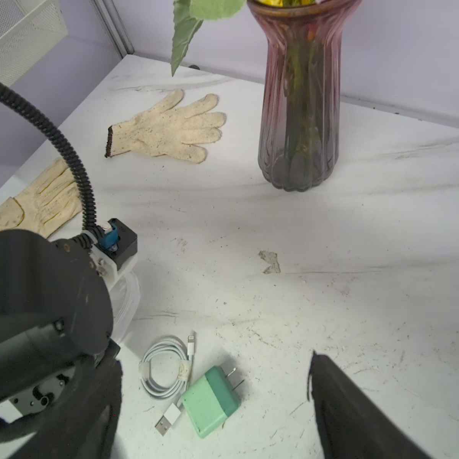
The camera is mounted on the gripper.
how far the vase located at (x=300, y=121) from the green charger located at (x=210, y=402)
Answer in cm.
28.0 centimeters
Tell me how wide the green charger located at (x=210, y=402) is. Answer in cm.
4.9 centimeters
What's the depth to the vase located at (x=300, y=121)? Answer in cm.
27.4 centimeters
